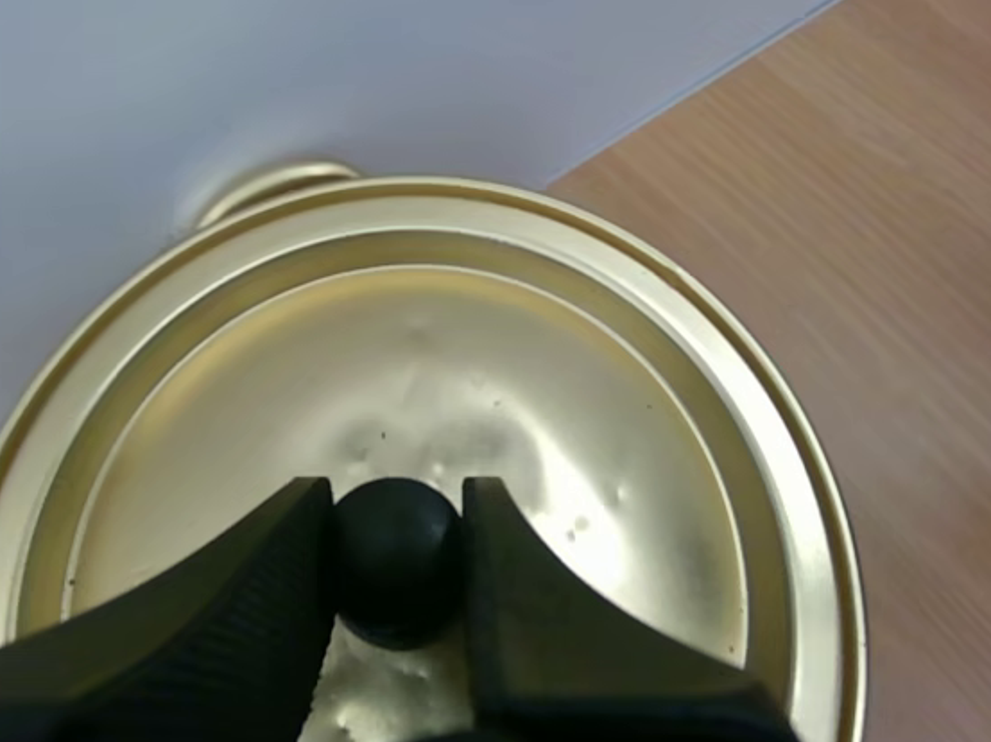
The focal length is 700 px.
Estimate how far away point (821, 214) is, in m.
0.270
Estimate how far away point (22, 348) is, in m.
0.176
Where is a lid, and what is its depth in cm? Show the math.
Pixel: (350, 328)
Endpoints: (21, 401), (835, 492)
Size in the image = √((835 − 21)² + (492 − 401)²) = 819 px
True size ≈ 16.8 cm
Depth = focal length × true size ÷ size in the image = 700 × 16.8 ÷ 819 = 14.4 cm
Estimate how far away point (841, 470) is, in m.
0.231
